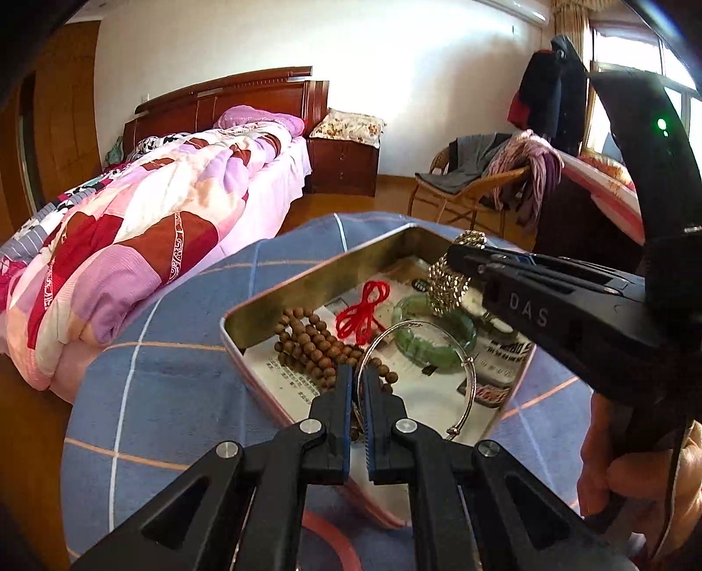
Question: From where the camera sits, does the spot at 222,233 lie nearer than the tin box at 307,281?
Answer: Nope.

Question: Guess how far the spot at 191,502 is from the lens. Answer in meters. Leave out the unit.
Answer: 0.043

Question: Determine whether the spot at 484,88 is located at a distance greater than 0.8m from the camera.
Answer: Yep.

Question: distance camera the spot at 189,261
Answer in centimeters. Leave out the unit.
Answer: 46.9

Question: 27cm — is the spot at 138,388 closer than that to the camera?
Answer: Yep.

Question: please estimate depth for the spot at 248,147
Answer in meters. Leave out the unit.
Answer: 0.905

